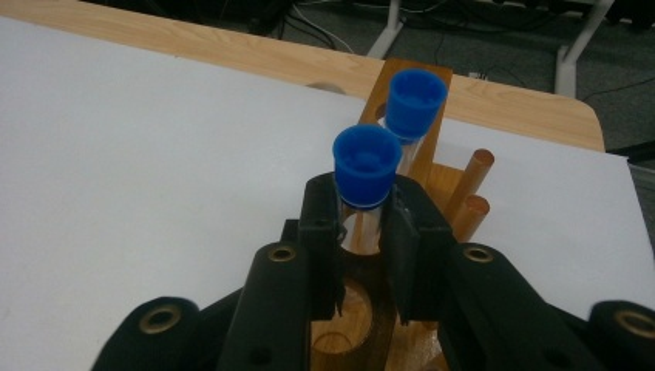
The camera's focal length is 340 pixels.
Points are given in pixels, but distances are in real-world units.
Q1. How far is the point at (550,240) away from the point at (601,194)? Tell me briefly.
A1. About 2.3 in, straight-line.

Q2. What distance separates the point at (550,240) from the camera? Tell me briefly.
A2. Estimated at 8.1 in.

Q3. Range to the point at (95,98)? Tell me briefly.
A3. Close to 11.8 in.

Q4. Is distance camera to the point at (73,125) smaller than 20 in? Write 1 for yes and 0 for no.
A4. 1

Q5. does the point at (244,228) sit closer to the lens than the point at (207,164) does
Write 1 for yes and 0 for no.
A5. 1

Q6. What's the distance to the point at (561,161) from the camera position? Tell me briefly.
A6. Roughly 9.6 in.

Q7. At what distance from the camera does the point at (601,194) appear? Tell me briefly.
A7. 8.9 in or so.

